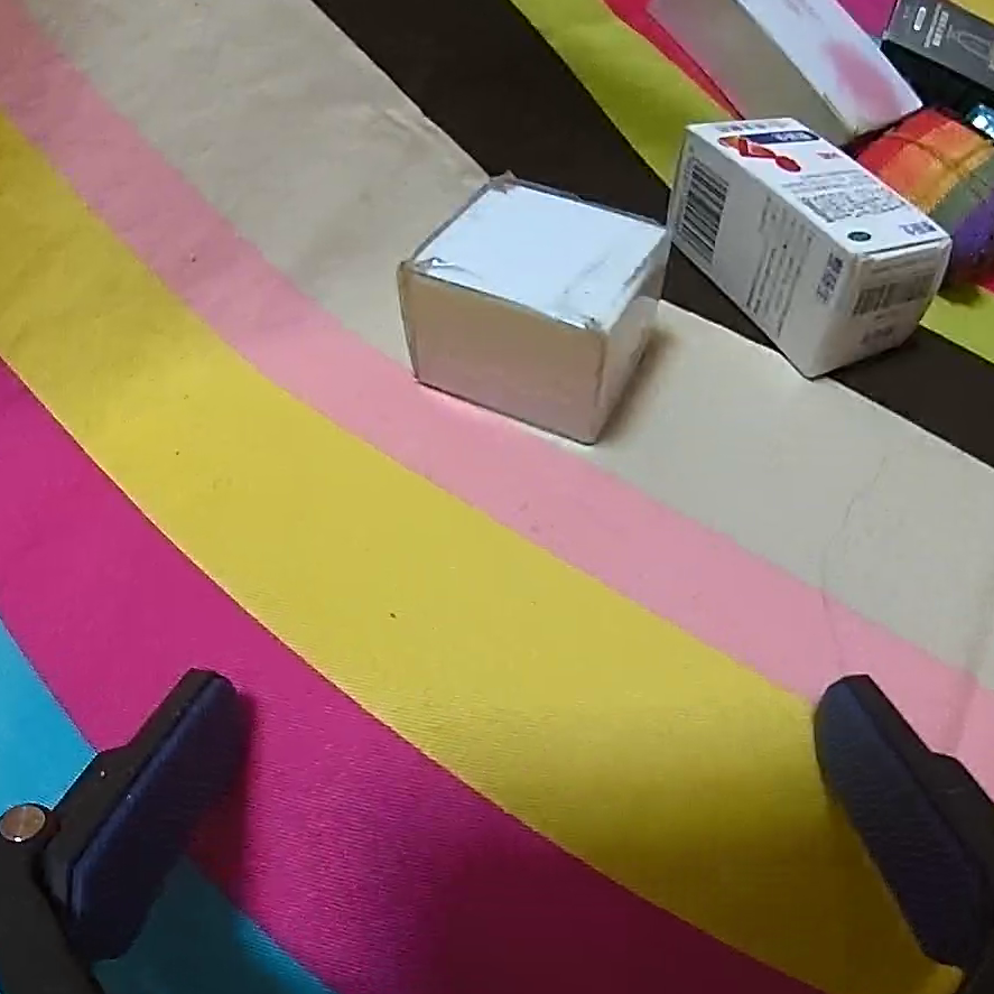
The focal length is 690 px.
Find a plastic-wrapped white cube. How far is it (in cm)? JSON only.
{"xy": [530, 296], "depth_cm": 12.8}
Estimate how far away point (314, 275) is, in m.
0.165
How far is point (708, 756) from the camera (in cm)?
10.9
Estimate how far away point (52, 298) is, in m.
0.141
